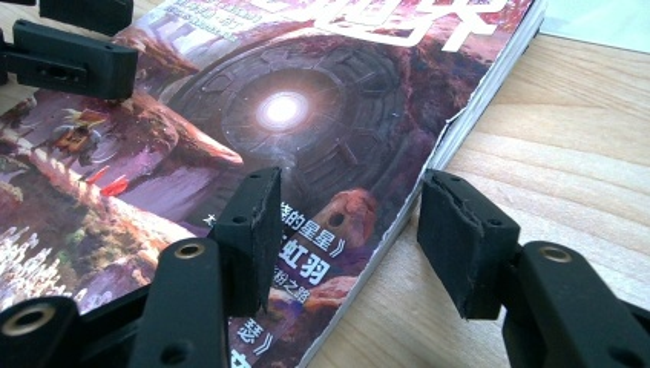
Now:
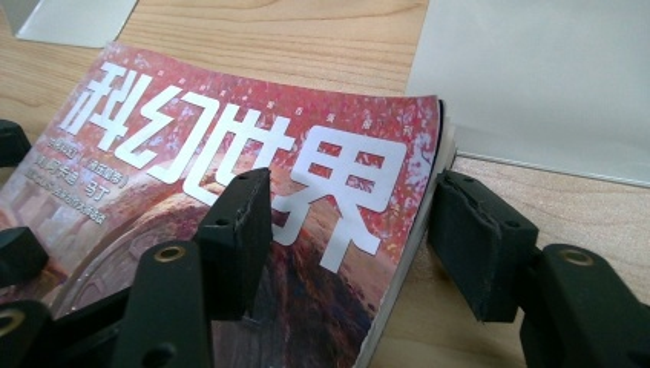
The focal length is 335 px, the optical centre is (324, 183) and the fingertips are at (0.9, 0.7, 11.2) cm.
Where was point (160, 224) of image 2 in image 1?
[290, 44]
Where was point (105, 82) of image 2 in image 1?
out of view
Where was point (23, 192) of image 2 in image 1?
[162, 19]
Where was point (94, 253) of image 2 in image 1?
[225, 58]
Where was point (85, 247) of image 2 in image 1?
[217, 54]
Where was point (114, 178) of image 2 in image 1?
[248, 16]
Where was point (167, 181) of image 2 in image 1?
[299, 20]
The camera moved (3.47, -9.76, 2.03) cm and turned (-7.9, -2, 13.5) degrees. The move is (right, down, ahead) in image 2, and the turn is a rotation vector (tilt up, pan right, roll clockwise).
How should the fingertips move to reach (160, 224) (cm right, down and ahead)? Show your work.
In image 1: (290, 44)
Lens distortion: small
Corrected for the turn = (290, 44) rotated by (7.9, 2, -13.5) degrees = (261, -1)
Parallax in y = -1 − 224 = -225 px
Pixels from centre = -1 − 183 = -184 px
Depth = (focal length × move down − pixels from centre × move ahead) / parallax = (335 × (-9.76) − (-184) × 2.03) / (-225) = (-3269.6 − (-373.52)) / (-225) = -2896.08 / (-225) = 12.9 cm
Right of the camera = (x − centre x) × depth / focal length = (160 − 324) × 12.9 / 335 = -6.3 cm
Down from the camera = (y − centre y) × depth / focal length = (224 − 183) × 12.9 / 335 = 1.6 cm
Offset = (right, down, depth) − fingertips = (-6.3, 1.6, 12.9) − (0.9, 0.7, 11.2) = (-7.2, 0.9, 1.7) cm
Between the fingers? no
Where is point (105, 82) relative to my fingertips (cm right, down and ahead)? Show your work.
In image 1: out of view, so can't triangulate
Depth ≈ 16.6 cm
Right of the camera ≈ -11.0 cm
Down from the camera ≈ -5.1 cm
Offset = (right, down, depth) − fingertips = (-11.0, -5.1, 16.6) − (0.9, 0.7, 11.2) = (-11.9, -5.8, 5.4) cm
Between the fingers? no
